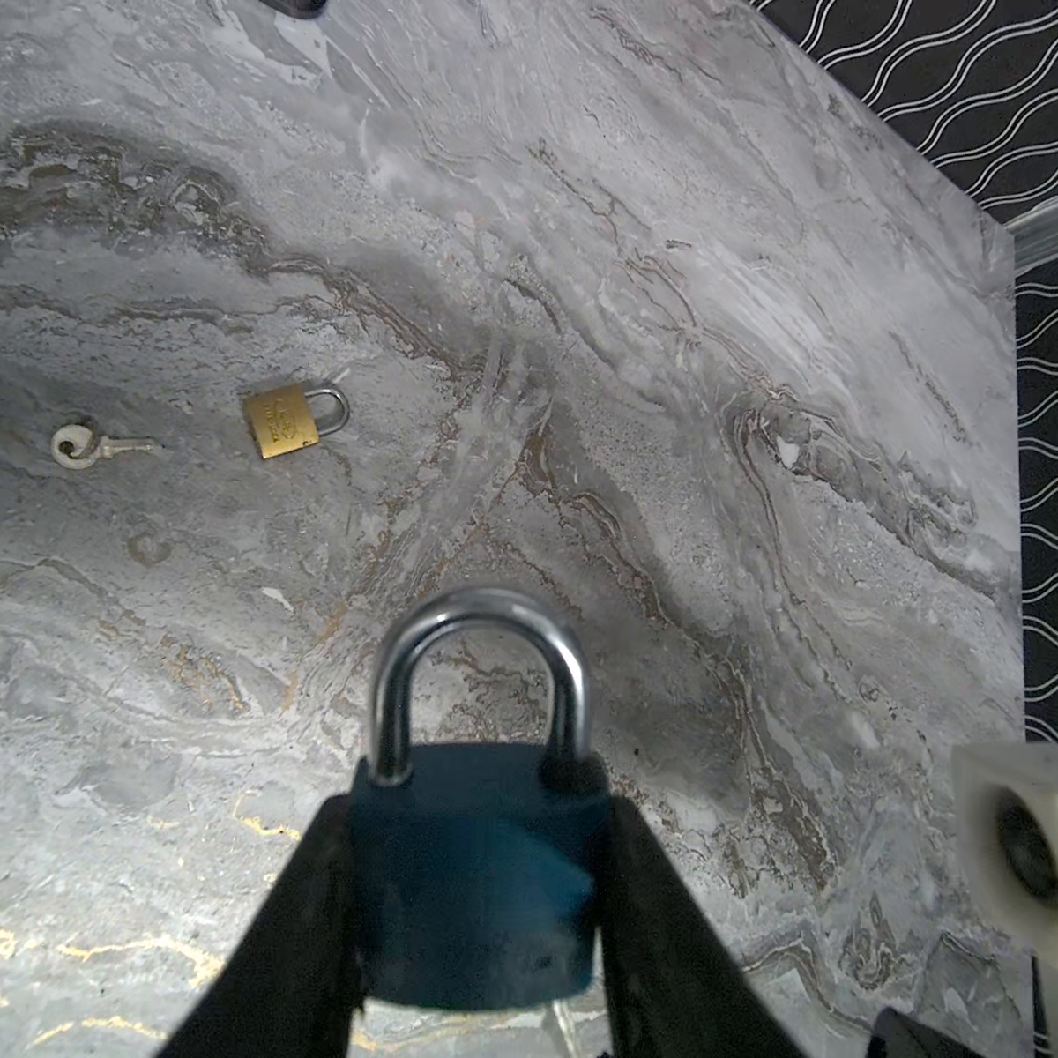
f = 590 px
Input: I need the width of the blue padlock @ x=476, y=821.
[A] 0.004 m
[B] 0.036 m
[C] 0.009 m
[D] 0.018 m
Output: [B] 0.036 m
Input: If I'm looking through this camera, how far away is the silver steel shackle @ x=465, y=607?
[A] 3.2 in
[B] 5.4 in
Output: [A] 3.2 in
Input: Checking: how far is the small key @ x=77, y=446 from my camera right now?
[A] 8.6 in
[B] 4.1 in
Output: [A] 8.6 in
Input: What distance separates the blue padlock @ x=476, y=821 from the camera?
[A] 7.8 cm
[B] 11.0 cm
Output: [A] 7.8 cm
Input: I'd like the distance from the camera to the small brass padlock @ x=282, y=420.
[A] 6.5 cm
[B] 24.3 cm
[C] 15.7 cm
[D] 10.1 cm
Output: [B] 24.3 cm
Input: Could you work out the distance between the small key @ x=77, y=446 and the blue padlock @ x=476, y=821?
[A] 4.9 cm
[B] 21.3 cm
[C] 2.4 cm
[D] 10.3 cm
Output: [B] 21.3 cm
